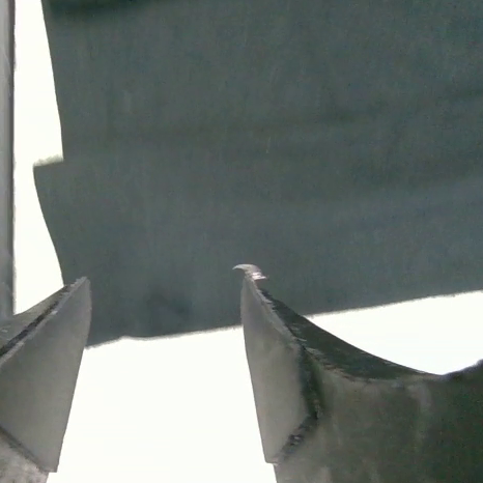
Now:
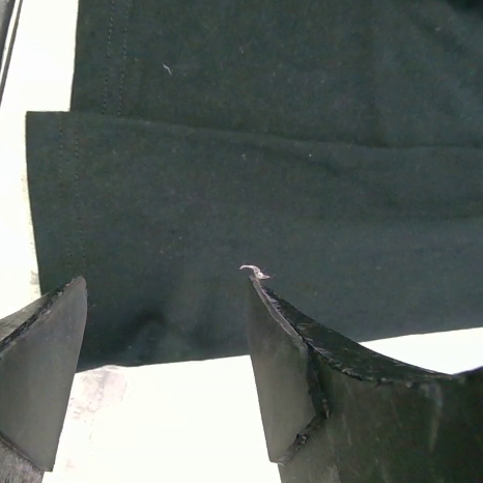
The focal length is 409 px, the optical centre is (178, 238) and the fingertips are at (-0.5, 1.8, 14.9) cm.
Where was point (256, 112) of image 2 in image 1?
[214, 115]
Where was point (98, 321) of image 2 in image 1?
[107, 303]
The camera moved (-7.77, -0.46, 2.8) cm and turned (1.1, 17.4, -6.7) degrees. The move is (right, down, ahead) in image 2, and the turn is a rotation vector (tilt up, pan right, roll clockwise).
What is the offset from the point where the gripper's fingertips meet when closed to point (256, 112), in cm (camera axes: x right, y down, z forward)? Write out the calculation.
Match in image 1: (214, 115)
Lens distortion: small
Without the rotation = (214, 115) rotated by (-1.1, -17.4, 6.7) degrees = (103, 120)
Parallax in x = 103 - 256 = -153 px
Pixels from centre = 103 - 178 = -75 px
Depth = (focal length × move right - pixels from centre × move ahead) / parallax = (409 × (-7.77) - (-75) × 2.8) / (-153) = (-3177.93 - (-210)) / (-153) = -2967.93 / (-153) = 19.4 cm
Right of the camera = (x - centre x) × depth / focal length = (256 - 178) × 19.4 / 409 = 3.7 cm
Down from the camera = (y - centre y) × depth / focal length = (112 - 238) × 19.4 / 409 = -6.0 cm
Offset = (right, down, depth) - fingertips = (3.7, -6.0, 19.4) - (-0.5, 1.8, 14.9) = (4.2, -7.8, 4.5) cm
Between the fingers? no
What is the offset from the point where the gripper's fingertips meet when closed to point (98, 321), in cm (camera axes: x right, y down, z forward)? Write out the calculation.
Match in image 1: (107, 303)
Lens distortion: small
Without the rotation = (107, 303) rotated by (-1.1, -17.4, 6.7) degrees = (-42, 301)
Parallax in x = -42 - 98 = -140 px
Pixels from centre = -42 - 178 = -220 px
Depth = (focal length × move right - pixels from centre × move ahead) / parallax = (409 × (-7.77) - (-220) × 2.8) / (-140) = (-3177.93 - (-616)) / (-140) = -2561.93 / (-140) = 18.3 cm
Right of the camera = (x - centre x) × depth / focal length = (98 - 178) × 18.3 / 409 = -3.6 cm
Down from the camera = (y - centre y) × depth / focal length = (321 - 238) × 18.3 / 409 = 3.7 cm
Offset = (right, down, depth) - fingertips = (-3.6, 3.7, 18.3) - (-0.5, 1.8, 14.9) = (-3.1, 1.9, 3.4) cm
Between the fingers? no
